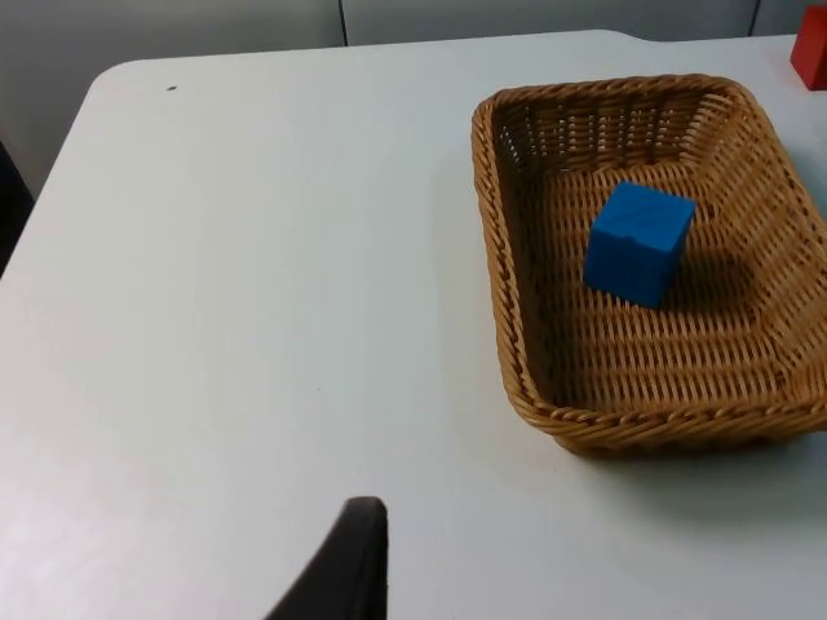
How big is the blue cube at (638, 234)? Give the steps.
Actual span ≈ 7.1 cm
Endpoints: (620, 296), (652, 188)
Span in the image = sqrt((652 - 620)^2 + (296 - 188)^2) = 113 px
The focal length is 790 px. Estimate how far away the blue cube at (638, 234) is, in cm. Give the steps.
Distance from the camera = focal length * actual span / span in the image = 790 * 7.1 / 113 = 49.6 cm
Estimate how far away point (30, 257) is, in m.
0.607
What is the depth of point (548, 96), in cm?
57.8
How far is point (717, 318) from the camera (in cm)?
50.5
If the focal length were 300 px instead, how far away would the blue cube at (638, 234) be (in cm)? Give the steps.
Distance from the camera = focal length * actual span / span in the image = 300 * 7.1 / 113 = 18.8 cm
